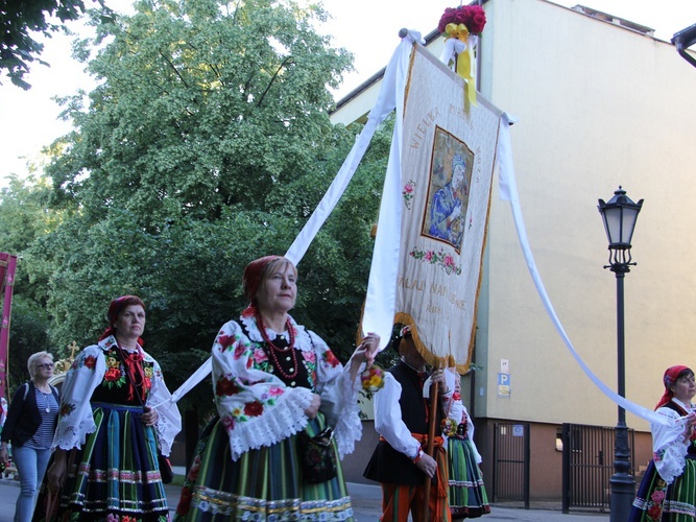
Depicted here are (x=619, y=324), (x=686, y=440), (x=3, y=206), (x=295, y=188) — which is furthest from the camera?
(x=3, y=206)

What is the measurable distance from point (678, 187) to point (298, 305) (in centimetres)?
1214

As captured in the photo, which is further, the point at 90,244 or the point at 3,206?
the point at 3,206

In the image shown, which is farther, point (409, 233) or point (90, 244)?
point (90, 244)

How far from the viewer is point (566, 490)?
55.1ft

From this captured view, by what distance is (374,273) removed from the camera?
207 inches

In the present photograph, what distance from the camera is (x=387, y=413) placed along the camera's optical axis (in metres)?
6.03

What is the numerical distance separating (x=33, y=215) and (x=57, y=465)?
113ft

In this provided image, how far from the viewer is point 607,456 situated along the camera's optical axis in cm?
1851

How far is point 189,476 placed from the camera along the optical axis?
4.50 meters

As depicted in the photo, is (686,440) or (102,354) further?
(686,440)

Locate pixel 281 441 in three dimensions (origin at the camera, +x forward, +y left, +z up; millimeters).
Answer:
(4171, 314, -847)

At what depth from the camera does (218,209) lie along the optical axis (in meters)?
21.2

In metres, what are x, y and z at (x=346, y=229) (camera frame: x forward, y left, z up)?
(17.82, 0.02, 0.64)

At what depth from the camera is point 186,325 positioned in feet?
56.1

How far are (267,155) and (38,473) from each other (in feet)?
39.7

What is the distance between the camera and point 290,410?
4191 millimetres

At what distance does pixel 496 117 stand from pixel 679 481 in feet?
11.4

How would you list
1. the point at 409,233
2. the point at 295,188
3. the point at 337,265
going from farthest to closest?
1. the point at 295,188
2. the point at 337,265
3. the point at 409,233

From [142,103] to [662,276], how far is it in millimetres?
13598

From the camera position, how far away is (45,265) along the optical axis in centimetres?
2771

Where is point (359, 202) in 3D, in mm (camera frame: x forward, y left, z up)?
(17585, -227, 1168)

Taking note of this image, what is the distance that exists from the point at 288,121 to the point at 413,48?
53.1ft
